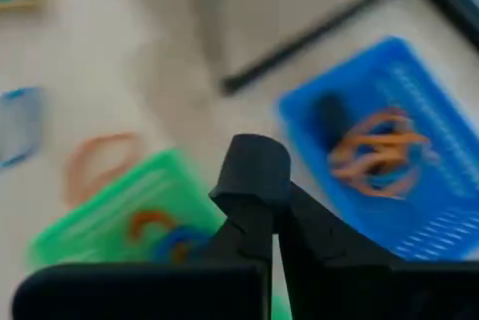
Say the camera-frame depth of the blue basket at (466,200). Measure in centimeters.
Depth: 25 centimeters.
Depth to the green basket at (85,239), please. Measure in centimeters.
Looks like 24 centimeters.
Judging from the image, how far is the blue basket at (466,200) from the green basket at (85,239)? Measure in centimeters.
The distance is about 29 centimeters.
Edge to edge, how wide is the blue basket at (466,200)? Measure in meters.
My estimate is 0.15 meters.
